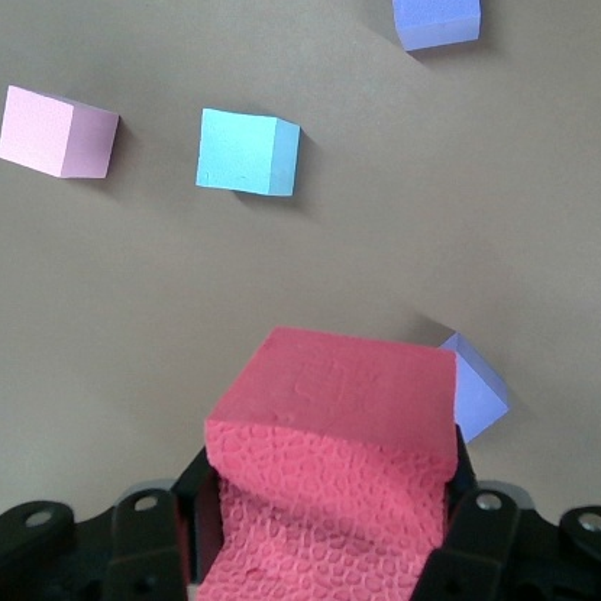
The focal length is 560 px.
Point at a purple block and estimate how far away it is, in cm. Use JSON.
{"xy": [481, 394], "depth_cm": 42.0}
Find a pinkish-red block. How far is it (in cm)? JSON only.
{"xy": [333, 449], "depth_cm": 12.8}
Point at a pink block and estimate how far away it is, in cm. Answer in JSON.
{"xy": [57, 136], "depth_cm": 44.8}
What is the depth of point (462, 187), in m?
0.462
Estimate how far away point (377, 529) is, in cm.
12.8
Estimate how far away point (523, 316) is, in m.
0.467
